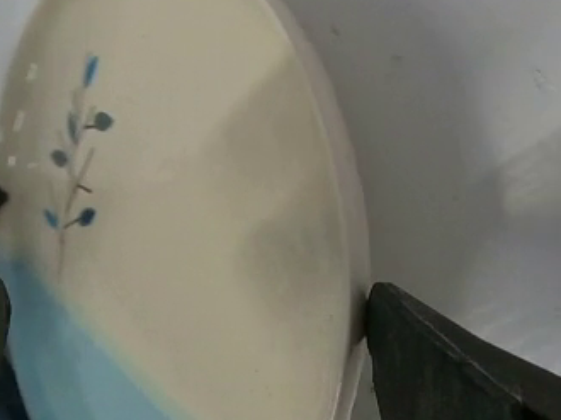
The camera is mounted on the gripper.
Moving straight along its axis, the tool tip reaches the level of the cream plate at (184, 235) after 0.053 meters.
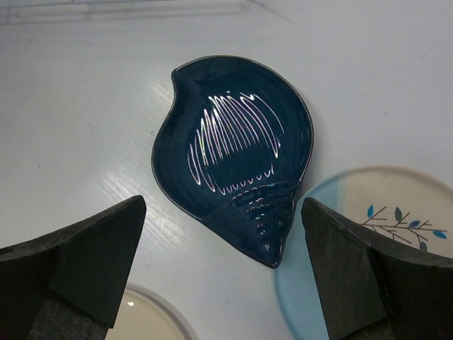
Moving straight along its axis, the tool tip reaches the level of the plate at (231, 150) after 0.106 meters.
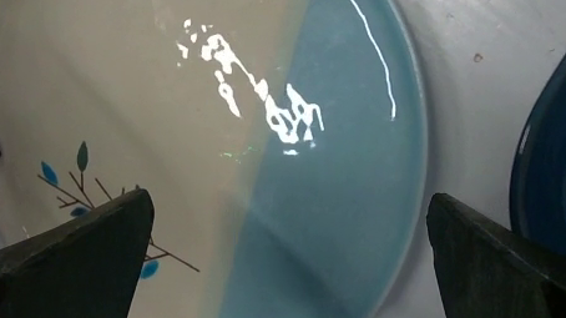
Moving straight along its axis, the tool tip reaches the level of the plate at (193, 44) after 0.073 meters.
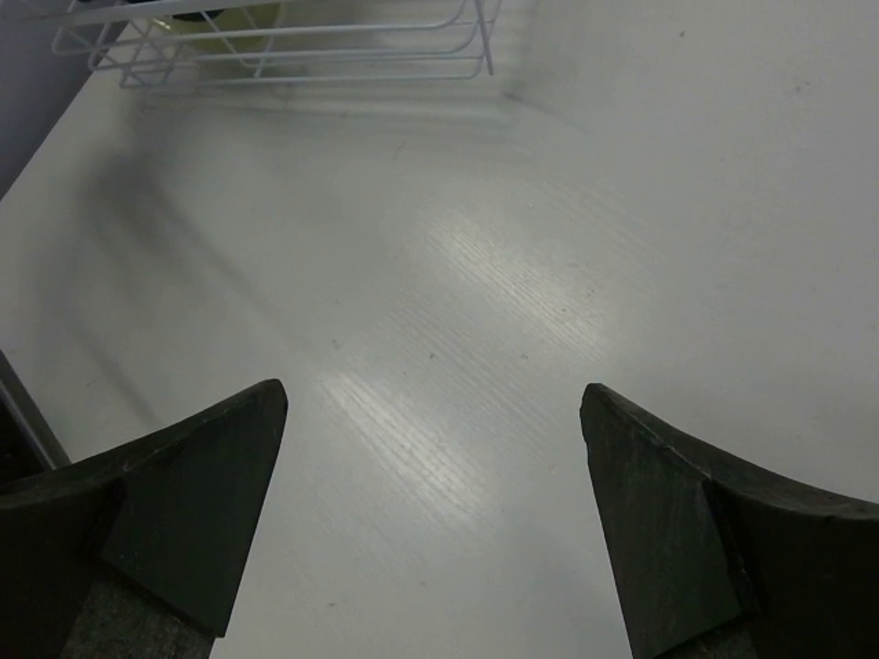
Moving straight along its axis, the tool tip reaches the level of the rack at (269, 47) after 0.403 meters.
